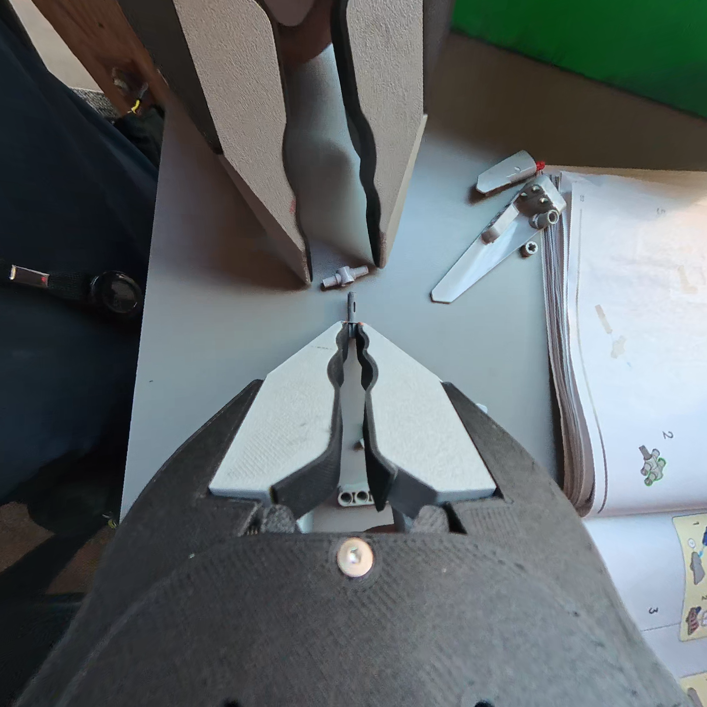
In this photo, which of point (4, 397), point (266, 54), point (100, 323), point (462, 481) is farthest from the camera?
point (100, 323)

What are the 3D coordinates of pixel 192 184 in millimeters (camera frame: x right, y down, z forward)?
(-82, -87, 152)

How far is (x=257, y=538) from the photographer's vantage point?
5.2 centimetres

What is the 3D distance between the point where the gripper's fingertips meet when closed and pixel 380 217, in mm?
53

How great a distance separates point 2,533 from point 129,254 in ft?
3.683

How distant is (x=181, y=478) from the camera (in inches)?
2.60

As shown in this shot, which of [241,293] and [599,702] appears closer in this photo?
[599,702]

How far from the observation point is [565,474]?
0.162m

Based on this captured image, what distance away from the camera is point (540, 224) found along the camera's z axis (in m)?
0.164

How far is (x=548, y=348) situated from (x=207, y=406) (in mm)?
189

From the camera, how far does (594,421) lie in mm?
152

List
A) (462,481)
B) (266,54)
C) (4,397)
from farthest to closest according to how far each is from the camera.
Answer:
(4,397), (266,54), (462,481)

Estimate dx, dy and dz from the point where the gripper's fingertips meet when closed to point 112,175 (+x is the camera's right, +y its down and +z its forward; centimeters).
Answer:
(-15.0, -9.7, 3.3)

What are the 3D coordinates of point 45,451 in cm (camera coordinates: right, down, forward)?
(-17.5, 5.6, 16.8)

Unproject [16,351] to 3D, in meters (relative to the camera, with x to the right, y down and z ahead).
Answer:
(-0.165, -0.001, 0.145)

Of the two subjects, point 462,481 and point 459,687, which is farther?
point 462,481

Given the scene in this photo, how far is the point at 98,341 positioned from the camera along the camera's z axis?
18.1cm

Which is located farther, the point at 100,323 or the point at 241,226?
the point at 100,323

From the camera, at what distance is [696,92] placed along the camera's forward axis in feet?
0.570

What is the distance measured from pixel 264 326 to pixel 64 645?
0.123 metres

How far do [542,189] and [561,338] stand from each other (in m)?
0.081

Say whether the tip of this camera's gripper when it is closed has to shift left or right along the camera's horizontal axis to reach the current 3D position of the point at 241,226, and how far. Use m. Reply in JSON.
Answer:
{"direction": "left", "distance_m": 0.058}

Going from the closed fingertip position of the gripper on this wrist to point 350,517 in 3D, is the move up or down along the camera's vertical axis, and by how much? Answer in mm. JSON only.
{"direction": "down", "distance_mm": 98}

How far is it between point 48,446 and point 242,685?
20.6cm

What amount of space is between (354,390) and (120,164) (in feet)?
0.702

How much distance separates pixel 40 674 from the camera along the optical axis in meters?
0.041

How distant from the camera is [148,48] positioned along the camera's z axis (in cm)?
8.3
